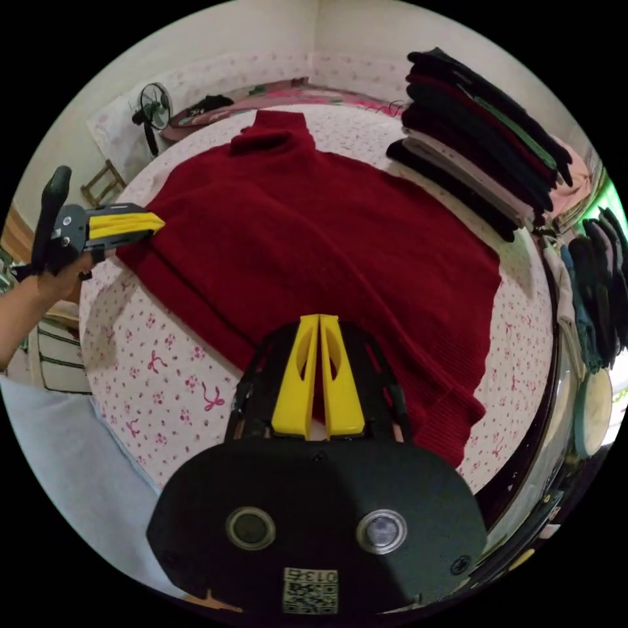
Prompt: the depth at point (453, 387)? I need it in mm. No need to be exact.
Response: About 170mm.

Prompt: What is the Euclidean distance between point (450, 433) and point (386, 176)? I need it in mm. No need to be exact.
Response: About 416mm.

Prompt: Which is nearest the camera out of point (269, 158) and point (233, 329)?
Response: Point (233, 329).

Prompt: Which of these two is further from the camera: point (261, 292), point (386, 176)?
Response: Point (386, 176).

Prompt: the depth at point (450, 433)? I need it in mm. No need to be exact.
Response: About 156mm.

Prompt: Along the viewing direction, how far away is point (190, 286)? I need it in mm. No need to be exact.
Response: About 184mm.

